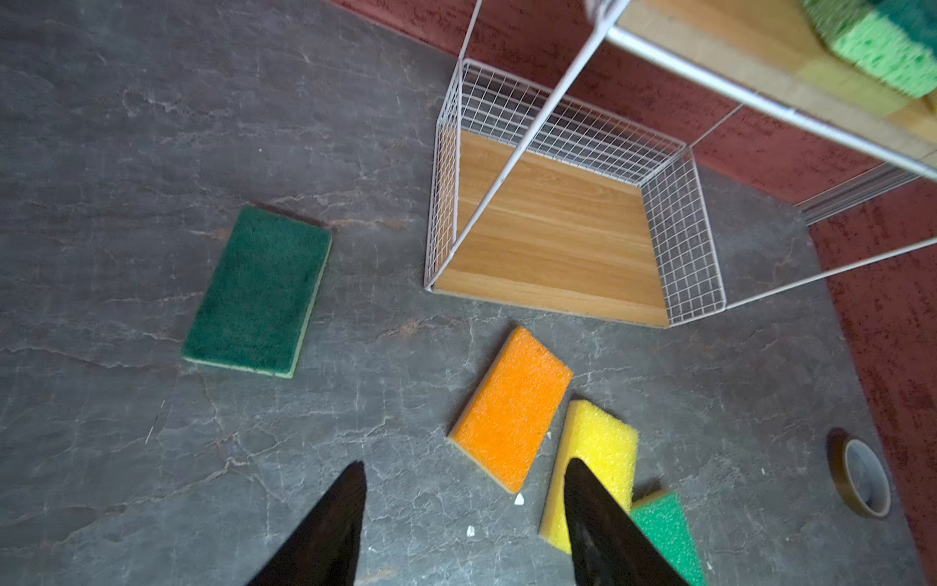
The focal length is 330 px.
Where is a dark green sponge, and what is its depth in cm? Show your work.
Position in the image: (259, 292)
Opposite edges: (235, 369), (281, 214)
Size in pixels = sqrt((281 - 235)^2 + (369 - 214)^2) = 162 px
Physical size: about 11.6 cm
Depth = focal length * physical size / size in pixels = 330 * 11.6 / 162 = 23.6 cm
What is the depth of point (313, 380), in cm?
25.9
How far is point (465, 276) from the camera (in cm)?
31.7
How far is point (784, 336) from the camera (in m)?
0.49
